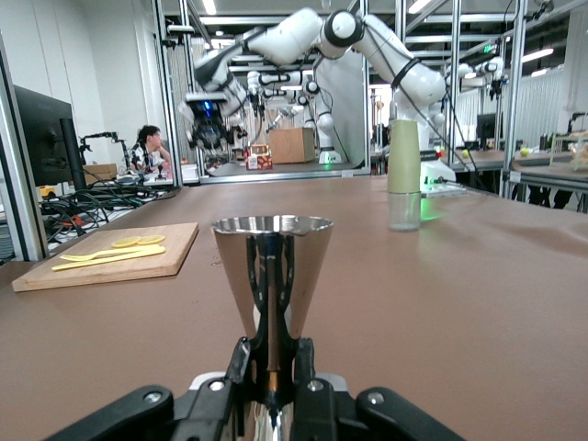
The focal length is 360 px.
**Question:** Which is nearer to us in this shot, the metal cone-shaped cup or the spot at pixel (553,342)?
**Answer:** the metal cone-shaped cup

